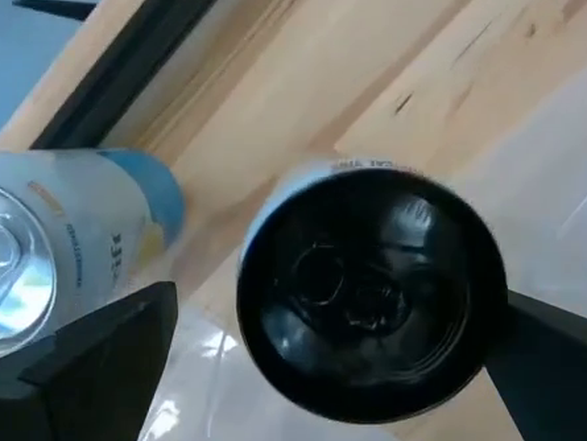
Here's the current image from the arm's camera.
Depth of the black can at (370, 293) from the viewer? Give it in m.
0.093 meters
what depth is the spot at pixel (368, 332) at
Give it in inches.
3.7 inches
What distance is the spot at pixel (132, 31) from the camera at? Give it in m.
0.206 meters
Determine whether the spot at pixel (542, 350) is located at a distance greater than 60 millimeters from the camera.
Yes
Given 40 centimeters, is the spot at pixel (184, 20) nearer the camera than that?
Yes
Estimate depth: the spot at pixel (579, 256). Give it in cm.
23.8 centimeters
